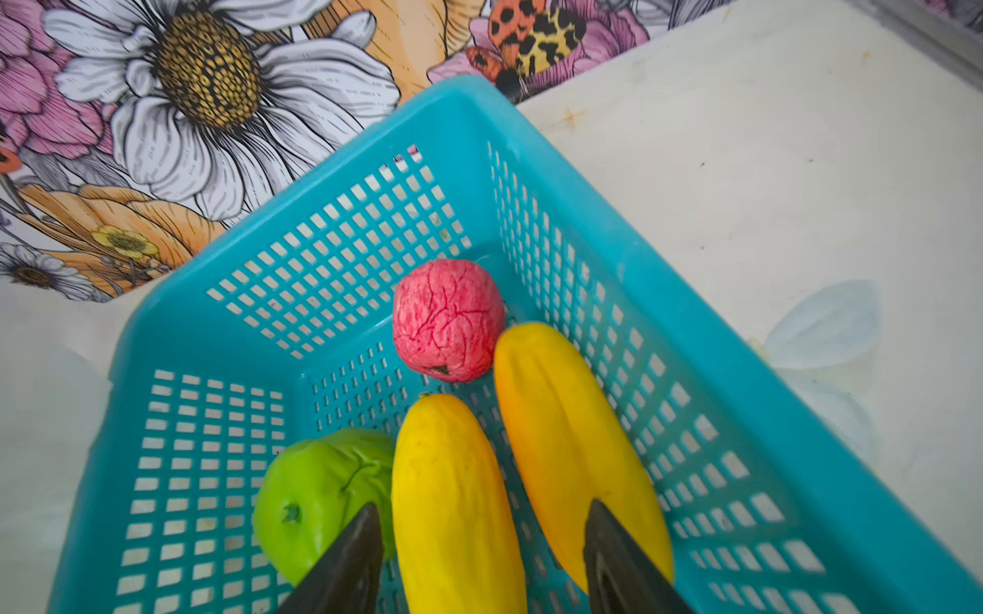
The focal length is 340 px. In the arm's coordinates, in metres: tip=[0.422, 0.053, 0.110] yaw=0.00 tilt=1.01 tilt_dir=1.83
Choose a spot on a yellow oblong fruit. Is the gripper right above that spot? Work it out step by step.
Yellow oblong fruit: pixel (462, 572)
Spot straight below the gripper: (534, 518)
Offset right in the image ≈ -0.027 m
Offset up in the image ≈ -0.018 m
Image right, in the arm's axes = (cos(yaw), sin(yaw)) = (cos(0.00), sin(0.00)) = (1.000, 0.000)
Image up, in the arm's axes = (-sin(yaw), cos(yaw)) = (0.000, 1.000)
Move = offset right × image right + offset up × image up = -0.027 × (1.000, 0.000) + (-0.018) × (0.000, 1.000) = (-0.027, -0.018) m
Goal = tip + move = (0.422, 0.053) + (-0.027, -0.018) = (0.395, 0.035) m
Distance to move = √((-0.027)² + (-0.018)²) = 0.032 m
Lined up (within 0.02 m)? 0.032 ≥ 0.02, so no
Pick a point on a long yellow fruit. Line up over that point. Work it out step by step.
Long yellow fruit: pixel (578, 463)
Spot straight below the gripper: (534, 518)
Offset right in the image ≈ 0.020 m
Offset up in the image ≈ 0.018 m
Image right, in the arm's axes = (cos(yaw), sin(yaw)) = (cos(0.00), sin(0.00)) = (1.000, 0.000)
Image up, in the arm's axes = (-sin(yaw), cos(yaw)) = (0.000, 1.000)
Move = offset right × image right + offset up × image up = 0.020 × (1.000, 0.000) + 0.018 × (0.000, 1.000) = (0.020, 0.018) m
Goal = tip + move = (0.422, 0.053) + (0.020, 0.018) = (0.442, 0.071) m
Distance to move = √(0.020² + 0.018²) = 0.027 m
Lined up already (within 0.02 m)? 0.027 ≥ 0.02, so no
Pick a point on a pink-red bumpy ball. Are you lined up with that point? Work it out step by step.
Pink-red bumpy ball: pixel (448, 308)
Spot straight below the gripper: (534, 518)
Offset right in the image ≈ -0.038 m
Offset up in the image ≈ 0.093 m
Image right, in the arm's axes = (cos(yaw), sin(yaw)) = (cos(0.00), sin(0.00)) = (1.000, 0.000)
Image up, in the arm's axes = (-sin(yaw), cos(yaw)) = (0.000, 1.000)
Move = offset right × image right + offset up × image up = -0.038 × (1.000, 0.000) + 0.093 × (0.000, 1.000) = (-0.038, 0.093) m
Goal = tip + move = (0.422, 0.053) + (-0.038, 0.093) = (0.384, 0.146) m
Distance to move = √((-0.038)² + 0.093²) = 0.100 m
Lined up (within 0.02 m)? 0.100 ≥ 0.02, so no
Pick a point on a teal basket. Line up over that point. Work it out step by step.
Teal basket: pixel (257, 361)
Spot straight below the gripper: (534, 518)
Offset right in the image ≈ -0.212 m
Offset up in the image ≈ 0.097 m
Image right, in the arm's axes = (cos(yaw), sin(yaw)) = (cos(0.00), sin(0.00)) = (1.000, 0.000)
Image up, in the arm's axes = (-sin(yaw), cos(yaw)) = (0.000, 1.000)
Move = offset right × image right + offset up × image up = -0.212 × (1.000, 0.000) + 0.097 × (0.000, 1.000) = (-0.212, 0.097) m
Goal = tip + move = (0.422, 0.053) + (-0.212, 0.097) = (0.210, 0.150) m
Distance to move = √((-0.212)² + 0.097²) = 0.233 m
Lined up already (within 0.02 m)? 0.233 ≥ 0.02, so no
